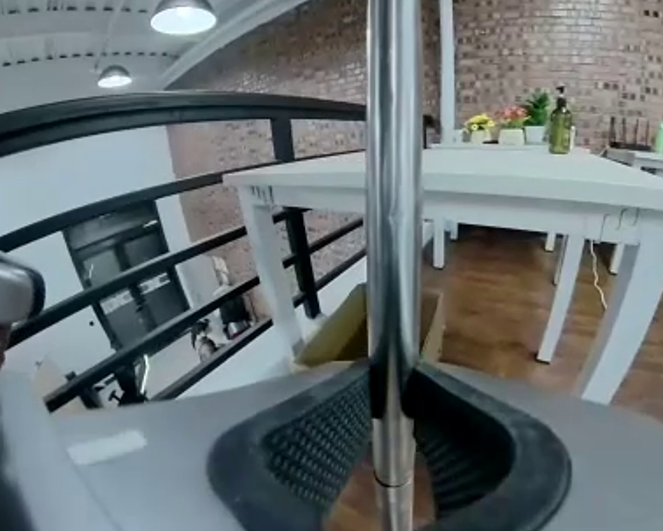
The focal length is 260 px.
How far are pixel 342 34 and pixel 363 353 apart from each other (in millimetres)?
2549

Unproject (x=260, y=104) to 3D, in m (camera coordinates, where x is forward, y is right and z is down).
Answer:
(0.715, -0.230, -0.468)

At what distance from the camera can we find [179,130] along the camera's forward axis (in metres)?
4.17

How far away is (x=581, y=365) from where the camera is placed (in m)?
0.67

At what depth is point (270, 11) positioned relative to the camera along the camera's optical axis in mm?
2161

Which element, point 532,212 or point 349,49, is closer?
point 532,212

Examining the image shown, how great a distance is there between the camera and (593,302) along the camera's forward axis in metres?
0.89

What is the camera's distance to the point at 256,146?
3118 millimetres

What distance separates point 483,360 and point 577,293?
2.360 ft

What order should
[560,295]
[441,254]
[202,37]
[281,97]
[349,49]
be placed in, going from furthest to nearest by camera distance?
[202,37]
[349,49]
[441,254]
[281,97]
[560,295]

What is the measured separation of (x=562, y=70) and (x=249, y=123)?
3252mm

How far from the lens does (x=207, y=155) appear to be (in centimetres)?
386.1

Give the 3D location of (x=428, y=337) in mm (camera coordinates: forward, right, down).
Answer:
(666, 251, 197)

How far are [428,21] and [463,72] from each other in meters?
0.52

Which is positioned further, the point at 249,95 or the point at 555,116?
the point at 249,95

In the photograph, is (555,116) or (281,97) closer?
(555,116)

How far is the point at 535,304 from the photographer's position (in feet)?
3.34

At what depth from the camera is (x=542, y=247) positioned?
4.757 feet

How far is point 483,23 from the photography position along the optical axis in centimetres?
121.1

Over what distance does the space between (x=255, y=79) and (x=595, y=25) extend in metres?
3.31

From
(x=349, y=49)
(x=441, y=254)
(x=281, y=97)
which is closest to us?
(x=281, y=97)

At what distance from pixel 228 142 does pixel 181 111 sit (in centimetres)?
330.0

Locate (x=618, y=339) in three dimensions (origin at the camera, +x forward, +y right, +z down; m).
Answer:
(0.217, 0.361, 0.112)
